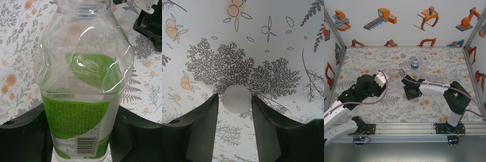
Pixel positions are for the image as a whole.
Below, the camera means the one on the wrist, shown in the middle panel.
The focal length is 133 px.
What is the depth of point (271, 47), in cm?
12.3
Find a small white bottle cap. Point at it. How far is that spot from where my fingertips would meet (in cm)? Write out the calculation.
Where the fingertips would meet: pixel (235, 97), depth: about 14.9 cm
Small white bottle cap: pixel (236, 99), depth: about 14.1 cm
Forward = object depth - fingertip depth = 14.1 - 14.9 = -0.8 cm
Right of the fingertips: about 0.2 cm
Down from the fingertips: about 0.1 cm
Straight-line distance = sqrt(forward^2 + right^2 + down^2) = sqrt((-0.8)^2 + 0.2^2 + 0.1^2) = 0.8 cm
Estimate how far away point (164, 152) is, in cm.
4.4
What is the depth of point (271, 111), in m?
0.095
